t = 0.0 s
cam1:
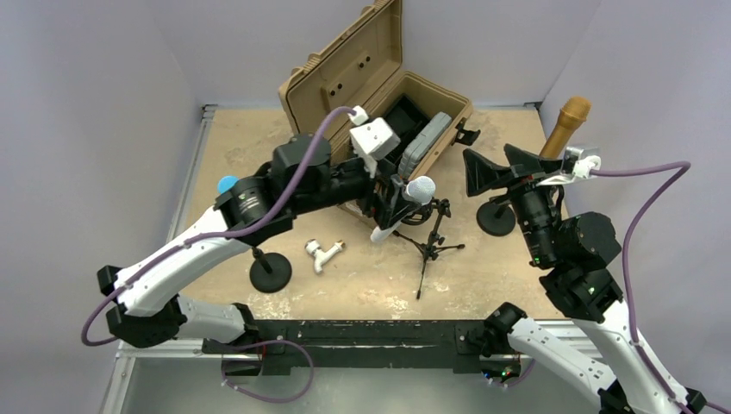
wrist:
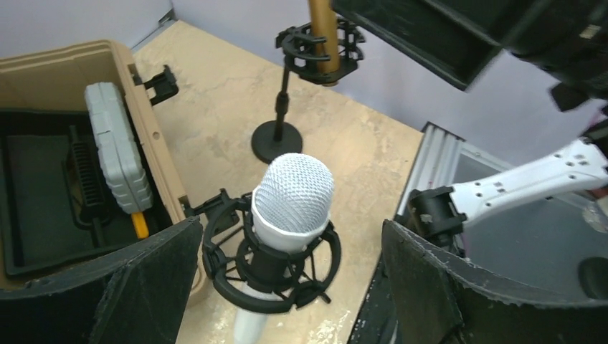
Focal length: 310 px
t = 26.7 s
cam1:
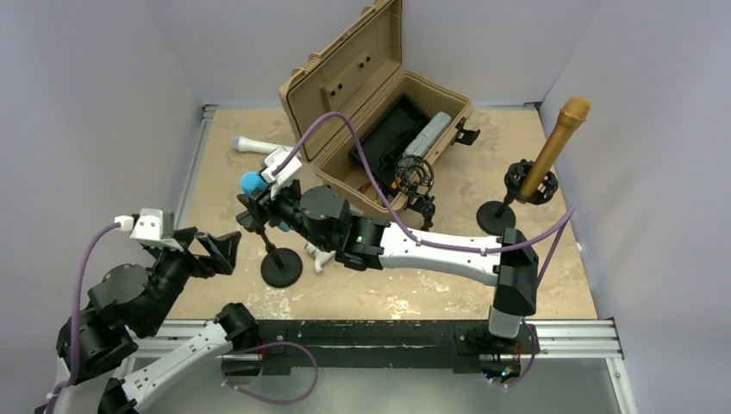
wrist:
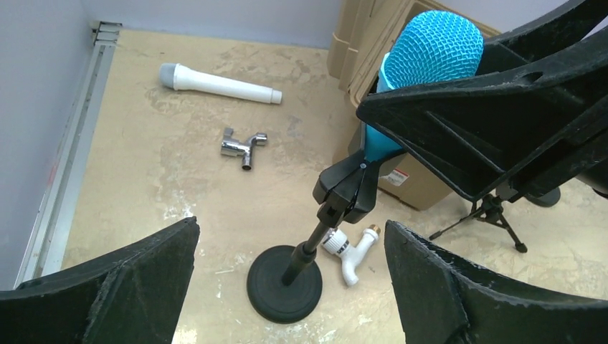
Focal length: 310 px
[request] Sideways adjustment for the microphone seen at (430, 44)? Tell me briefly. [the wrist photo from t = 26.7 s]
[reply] 6.5 cm to the right.
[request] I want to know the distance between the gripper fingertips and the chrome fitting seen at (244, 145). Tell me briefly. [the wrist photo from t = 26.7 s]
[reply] Estimated at 41.0 cm.
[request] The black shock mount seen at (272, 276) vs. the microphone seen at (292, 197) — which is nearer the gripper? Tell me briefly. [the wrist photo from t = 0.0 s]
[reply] the microphone
